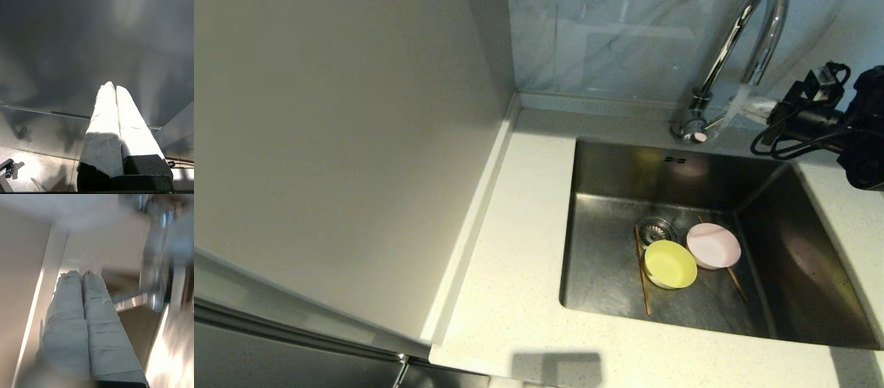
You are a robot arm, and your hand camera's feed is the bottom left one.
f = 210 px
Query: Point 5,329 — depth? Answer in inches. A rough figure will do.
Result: Maybe 21 inches.
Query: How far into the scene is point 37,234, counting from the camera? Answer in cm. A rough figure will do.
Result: I'd estimate 53 centimetres.
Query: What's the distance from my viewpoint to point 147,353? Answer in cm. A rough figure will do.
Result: Around 51 centimetres.
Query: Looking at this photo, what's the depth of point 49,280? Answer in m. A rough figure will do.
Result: That's 0.55 metres.
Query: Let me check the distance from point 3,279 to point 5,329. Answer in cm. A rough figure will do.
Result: My estimate is 13 centimetres.
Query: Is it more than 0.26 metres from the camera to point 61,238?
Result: yes
